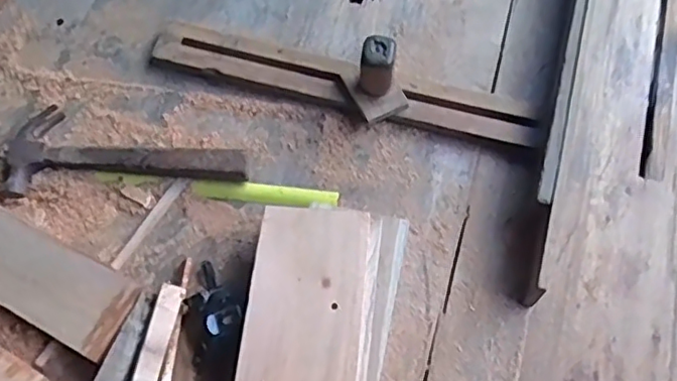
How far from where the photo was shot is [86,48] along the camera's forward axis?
0.755 m

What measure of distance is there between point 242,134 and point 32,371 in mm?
314

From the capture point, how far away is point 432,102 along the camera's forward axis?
2.206ft

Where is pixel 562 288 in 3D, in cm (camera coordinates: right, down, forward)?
(21.8, 9.6, 59.0)

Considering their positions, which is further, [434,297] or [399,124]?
[399,124]

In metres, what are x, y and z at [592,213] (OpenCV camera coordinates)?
(0.265, 0.024, 0.631)

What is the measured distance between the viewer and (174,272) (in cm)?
61.2

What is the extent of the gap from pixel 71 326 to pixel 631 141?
61.4 centimetres

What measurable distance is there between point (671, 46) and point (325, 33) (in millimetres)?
419

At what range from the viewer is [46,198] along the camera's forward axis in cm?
65.4

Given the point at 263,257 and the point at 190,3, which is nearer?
the point at 263,257

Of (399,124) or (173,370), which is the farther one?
(399,124)

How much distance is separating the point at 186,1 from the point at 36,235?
358 mm

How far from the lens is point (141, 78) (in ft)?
2.393

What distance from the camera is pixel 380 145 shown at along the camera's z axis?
0.675 meters

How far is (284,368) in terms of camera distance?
516 millimetres

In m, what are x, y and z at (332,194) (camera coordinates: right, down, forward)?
(-0.006, 0.004, 0.646)

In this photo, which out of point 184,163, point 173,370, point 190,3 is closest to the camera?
point 173,370

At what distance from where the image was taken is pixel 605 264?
60.6cm

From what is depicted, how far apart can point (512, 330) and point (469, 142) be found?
20.8 cm

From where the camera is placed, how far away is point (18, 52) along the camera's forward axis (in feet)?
2.464

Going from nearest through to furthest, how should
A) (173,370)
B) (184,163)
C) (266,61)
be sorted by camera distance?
(173,370) → (184,163) → (266,61)

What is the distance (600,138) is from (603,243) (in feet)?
0.411
